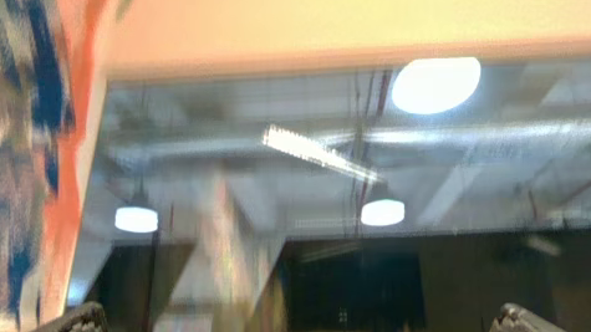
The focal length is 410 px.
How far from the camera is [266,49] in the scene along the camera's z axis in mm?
1196

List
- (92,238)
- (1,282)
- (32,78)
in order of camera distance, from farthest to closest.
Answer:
(92,238), (32,78), (1,282)

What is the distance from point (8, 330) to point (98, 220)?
0.338 metres

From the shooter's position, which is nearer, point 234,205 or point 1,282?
point 1,282

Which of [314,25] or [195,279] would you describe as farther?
[314,25]

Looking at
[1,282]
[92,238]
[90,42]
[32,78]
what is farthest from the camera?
[90,42]

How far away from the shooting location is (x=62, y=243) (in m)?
0.954

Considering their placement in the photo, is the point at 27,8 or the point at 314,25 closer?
the point at 27,8

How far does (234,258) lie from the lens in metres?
0.971

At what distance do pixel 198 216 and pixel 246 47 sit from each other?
51.8 centimetres

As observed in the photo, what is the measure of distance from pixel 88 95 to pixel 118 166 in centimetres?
21.6

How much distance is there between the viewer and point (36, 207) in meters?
0.885

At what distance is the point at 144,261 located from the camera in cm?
97.4

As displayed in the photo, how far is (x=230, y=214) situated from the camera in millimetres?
1029

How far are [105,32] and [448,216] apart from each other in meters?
1.135

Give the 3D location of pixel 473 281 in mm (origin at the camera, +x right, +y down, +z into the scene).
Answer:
(396, 258, 885)

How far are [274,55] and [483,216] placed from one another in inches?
28.28

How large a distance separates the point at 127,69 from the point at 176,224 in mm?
509

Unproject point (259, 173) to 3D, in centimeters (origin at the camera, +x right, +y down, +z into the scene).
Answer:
(-9.6, 2.1, 107.8)

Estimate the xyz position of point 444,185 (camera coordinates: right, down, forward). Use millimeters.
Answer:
(389, 52, 1049)

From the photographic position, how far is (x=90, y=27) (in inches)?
46.11

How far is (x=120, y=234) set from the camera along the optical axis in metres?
1.040

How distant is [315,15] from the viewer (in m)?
1.219
